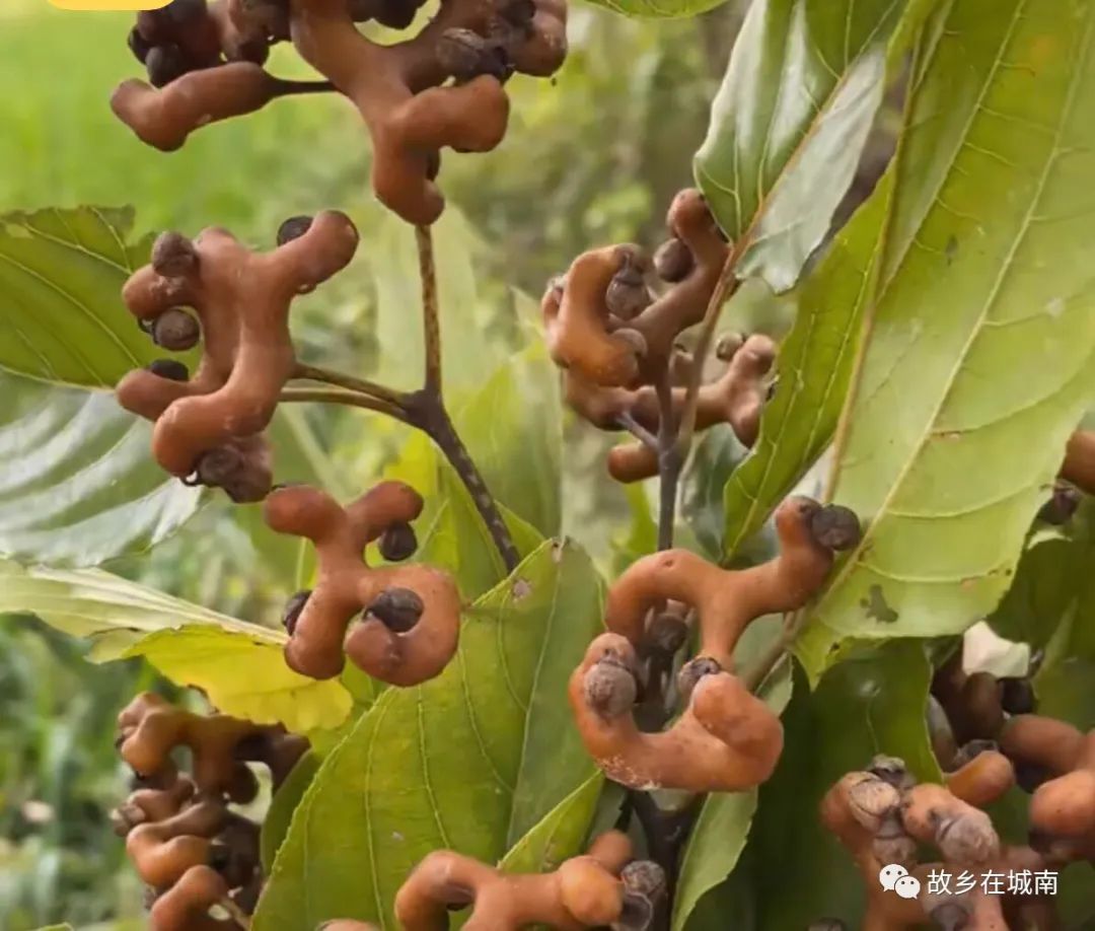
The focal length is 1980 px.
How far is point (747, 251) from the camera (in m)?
0.269
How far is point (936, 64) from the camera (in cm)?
23.4
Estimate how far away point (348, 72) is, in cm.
23.6
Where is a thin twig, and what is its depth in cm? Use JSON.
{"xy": [706, 343], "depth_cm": 27.6}
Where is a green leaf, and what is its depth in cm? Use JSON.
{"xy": [447, 756], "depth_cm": 26.9}
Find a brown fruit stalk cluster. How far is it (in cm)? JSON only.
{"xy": [531, 896], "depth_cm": 22.7}
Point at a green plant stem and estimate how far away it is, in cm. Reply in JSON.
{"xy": [463, 466], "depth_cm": 27.1}
